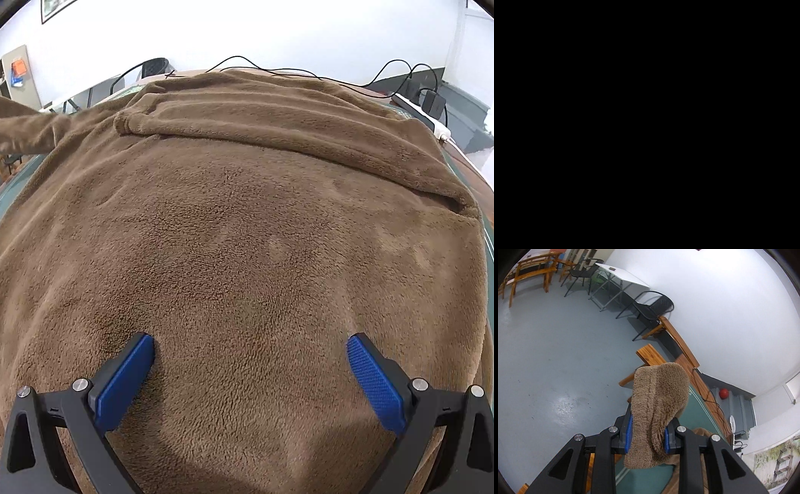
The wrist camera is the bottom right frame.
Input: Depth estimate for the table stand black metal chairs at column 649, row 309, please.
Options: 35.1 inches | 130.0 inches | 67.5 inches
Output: 67.5 inches
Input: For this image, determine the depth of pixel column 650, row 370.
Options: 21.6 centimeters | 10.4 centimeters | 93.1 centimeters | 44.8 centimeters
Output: 10.4 centimeters
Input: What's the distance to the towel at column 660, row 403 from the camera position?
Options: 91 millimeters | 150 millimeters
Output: 91 millimeters
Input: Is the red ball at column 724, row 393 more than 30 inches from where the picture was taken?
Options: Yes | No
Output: Yes
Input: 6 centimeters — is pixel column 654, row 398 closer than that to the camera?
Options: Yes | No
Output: No
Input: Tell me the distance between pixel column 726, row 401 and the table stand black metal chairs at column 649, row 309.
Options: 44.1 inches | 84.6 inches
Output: 84.6 inches
